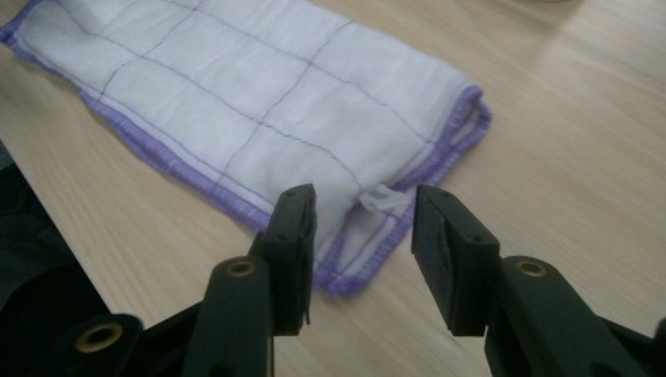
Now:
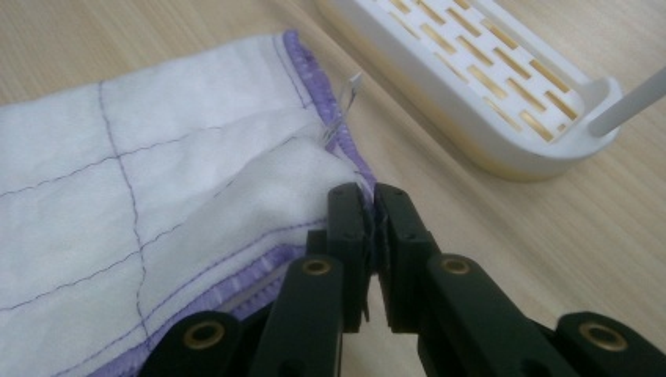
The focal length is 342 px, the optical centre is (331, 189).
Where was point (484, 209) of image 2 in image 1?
[530, 21]
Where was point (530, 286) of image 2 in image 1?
[574, 58]
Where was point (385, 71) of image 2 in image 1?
out of view
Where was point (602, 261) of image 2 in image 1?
[628, 37]
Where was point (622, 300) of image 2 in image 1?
[648, 56]
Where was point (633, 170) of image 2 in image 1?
out of view
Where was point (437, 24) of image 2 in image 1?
out of view
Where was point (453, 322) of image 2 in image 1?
on the gripper
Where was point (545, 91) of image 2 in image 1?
out of view
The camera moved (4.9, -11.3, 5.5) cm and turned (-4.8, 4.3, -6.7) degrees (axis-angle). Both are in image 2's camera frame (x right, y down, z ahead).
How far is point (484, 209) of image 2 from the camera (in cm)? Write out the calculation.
Match in image 1: (530, 21)
Lens distortion: small
Without the rotation = (530, 21) rotated by (4.8, -4.3, 6.7) degrees = (524, 15)
Parallax in y = 15 - 209 = -194 px
Pixels from centre = 15 - 189 = -174 px
Depth = (focal length * move down - pixels from centre * move ahead) / parallax = (342 * (-11.3) - (-174) * 5.5) / (-194) = (-3864.6 - (-957)) / (-194) = -2907.6 / (-194) = 15.0 cm
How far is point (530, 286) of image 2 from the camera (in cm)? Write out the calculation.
Match in image 1: (574, 58)
Lens distortion: small
Without the rotation = (574, 58) rotated by (4.8, -4.3, 6.7) degrees = (559, 59)
Parallax in y = 59 - 286 = -227 px
Pixels from centre = 59 - 189 = -130 px
Depth = (focal length * move down - pixels from centre * move ahead) / parallax = (342 * (-11.3) - (-130) * 5.5) / (-227) = (-3864.6 - (-715)) / (-227) = -3149.6 / (-227) = 13.9 cm
